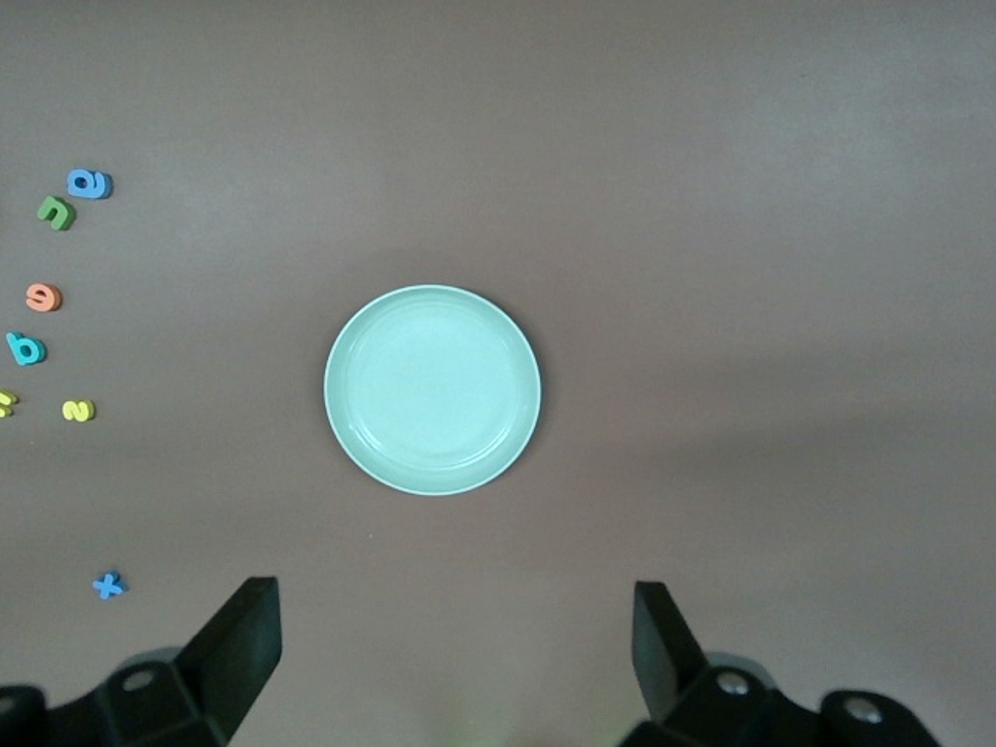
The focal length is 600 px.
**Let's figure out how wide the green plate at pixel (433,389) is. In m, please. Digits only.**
0.202

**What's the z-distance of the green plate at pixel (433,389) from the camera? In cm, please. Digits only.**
57.5

